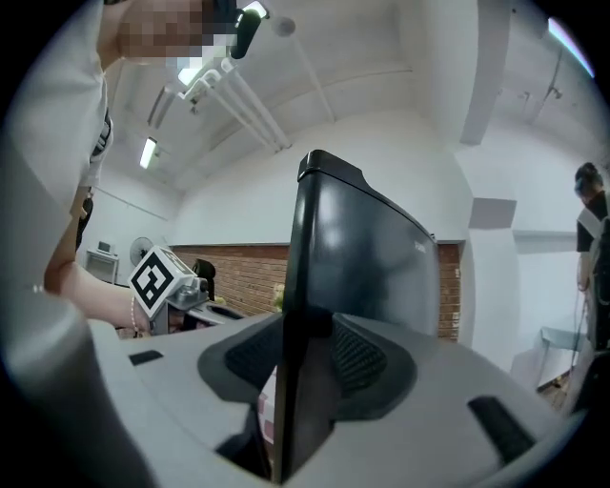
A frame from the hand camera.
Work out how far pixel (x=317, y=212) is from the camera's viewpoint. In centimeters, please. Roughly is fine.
Around 12 cm.
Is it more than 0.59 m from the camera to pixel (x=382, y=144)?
Yes.
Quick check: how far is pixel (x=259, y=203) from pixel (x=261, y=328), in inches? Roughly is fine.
Around 70 in.
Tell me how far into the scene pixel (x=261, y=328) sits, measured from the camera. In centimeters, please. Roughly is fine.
Around 8 cm.
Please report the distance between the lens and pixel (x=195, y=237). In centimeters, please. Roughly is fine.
Around 235 cm.
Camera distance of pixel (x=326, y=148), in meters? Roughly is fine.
Around 1.48 m.
